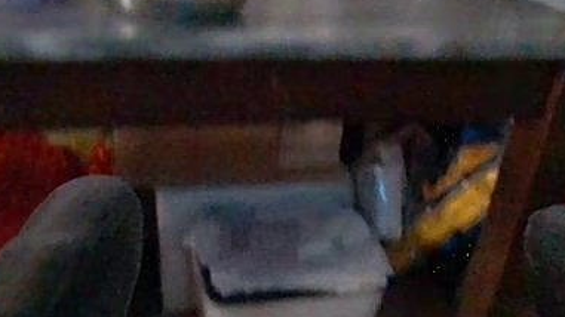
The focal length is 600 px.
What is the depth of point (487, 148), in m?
1.040
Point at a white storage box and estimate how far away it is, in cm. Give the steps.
Location: (288, 279)
Edges: (199, 305), (388, 276)
Span in pixels = sqrt((388 - 199)^2 + (305 - 276)^2) = 191 px
Physical span ≈ 31.5 cm
Distance = focal length * physical span / span in pixels = 600 * 31.5 / 191 = 99.0 cm
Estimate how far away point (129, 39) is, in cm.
49.4
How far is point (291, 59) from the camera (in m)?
0.569
